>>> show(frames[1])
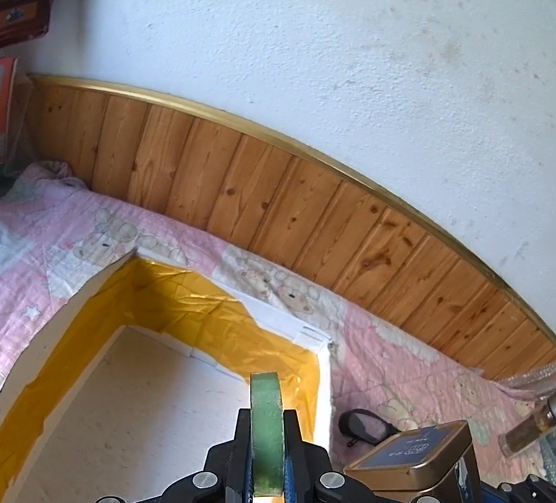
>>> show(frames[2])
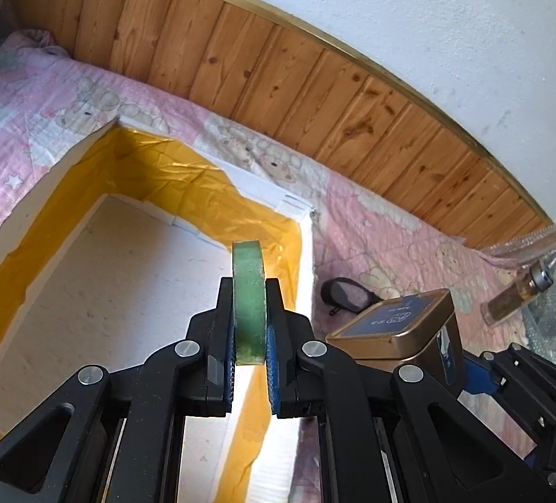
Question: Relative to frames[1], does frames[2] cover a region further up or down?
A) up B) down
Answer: B

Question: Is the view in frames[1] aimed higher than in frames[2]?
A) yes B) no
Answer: A

